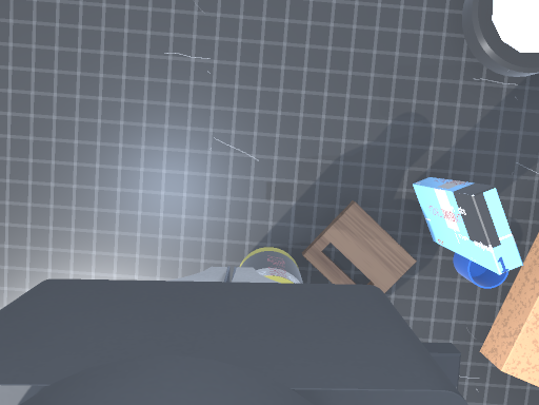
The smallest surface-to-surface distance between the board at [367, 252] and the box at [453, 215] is 22 millimetres.
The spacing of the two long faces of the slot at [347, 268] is 10 millimetres.
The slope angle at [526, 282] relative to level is 90°.
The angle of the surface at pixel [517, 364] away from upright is 90°.
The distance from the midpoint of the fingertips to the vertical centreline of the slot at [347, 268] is 89 millimetres.
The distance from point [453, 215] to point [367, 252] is 78 millimetres.
